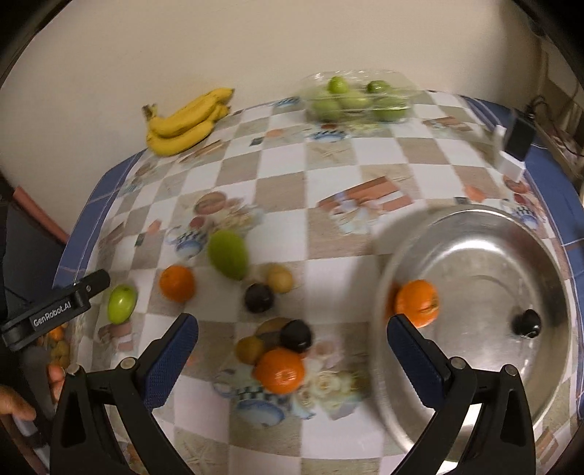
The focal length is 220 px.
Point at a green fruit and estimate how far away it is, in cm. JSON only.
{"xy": [226, 249], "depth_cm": 19.9}
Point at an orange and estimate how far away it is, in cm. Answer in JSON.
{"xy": [177, 281], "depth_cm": 20.1}
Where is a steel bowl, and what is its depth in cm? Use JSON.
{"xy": [479, 253], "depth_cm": 16.4}
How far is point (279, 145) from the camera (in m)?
0.306
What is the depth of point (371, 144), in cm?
26.5
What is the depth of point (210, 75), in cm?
34.1
